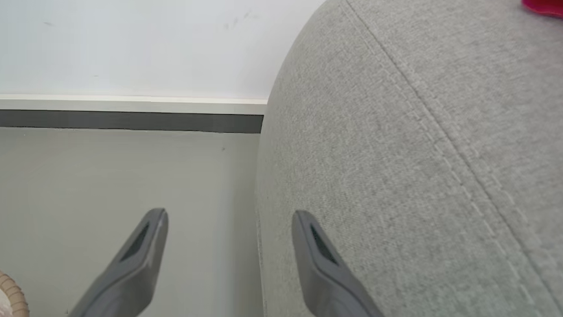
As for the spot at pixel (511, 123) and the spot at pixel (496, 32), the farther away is the spot at pixel (496, 32).
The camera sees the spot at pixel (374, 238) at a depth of 11.9cm.
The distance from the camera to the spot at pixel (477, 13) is 16.7cm.
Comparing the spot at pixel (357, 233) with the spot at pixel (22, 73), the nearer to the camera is the spot at pixel (357, 233).
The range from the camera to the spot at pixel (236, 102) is 57.4cm.
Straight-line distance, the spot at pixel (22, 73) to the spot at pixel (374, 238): 62.1cm.
